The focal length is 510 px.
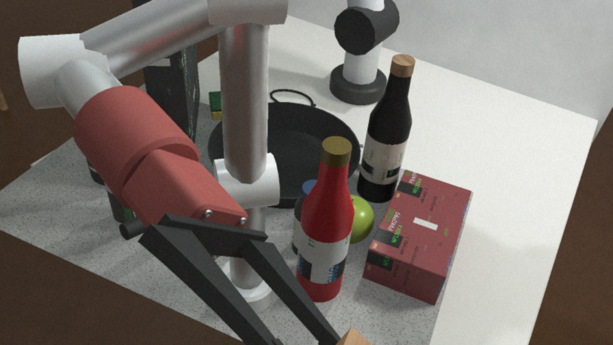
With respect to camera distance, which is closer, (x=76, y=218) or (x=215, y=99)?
(x=76, y=218)

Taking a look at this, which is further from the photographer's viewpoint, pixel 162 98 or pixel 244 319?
pixel 162 98

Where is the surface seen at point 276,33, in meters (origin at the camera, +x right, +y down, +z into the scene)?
(-0.069, -0.321, 1.183)

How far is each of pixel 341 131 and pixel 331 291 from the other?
0.313m

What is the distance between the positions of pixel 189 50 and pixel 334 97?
31.5 centimetres

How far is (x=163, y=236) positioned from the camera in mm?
246

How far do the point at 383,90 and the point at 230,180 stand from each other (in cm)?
56.5

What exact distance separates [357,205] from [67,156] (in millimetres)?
474

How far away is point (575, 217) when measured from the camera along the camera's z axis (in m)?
1.813

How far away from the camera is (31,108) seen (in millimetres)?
2068

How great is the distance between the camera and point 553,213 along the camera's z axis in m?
0.800

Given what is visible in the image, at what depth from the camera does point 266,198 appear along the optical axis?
0.511m

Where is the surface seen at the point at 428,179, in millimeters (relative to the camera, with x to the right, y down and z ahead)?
(178, 9, 747)

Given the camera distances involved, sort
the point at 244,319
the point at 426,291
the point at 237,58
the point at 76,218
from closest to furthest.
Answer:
1. the point at 244,319
2. the point at 237,58
3. the point at 426,291
4. the point at 76,218

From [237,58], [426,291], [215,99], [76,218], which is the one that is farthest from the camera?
[215,99]

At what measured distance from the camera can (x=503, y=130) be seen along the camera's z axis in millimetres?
957

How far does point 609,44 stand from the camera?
3.017 feet

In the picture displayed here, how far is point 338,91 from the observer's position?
0.981 metres

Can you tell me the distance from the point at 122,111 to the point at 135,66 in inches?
3.07

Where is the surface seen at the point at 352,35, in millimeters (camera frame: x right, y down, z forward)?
(81, -241, 906)

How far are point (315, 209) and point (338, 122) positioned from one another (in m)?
0.342

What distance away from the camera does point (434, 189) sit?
73.0cm
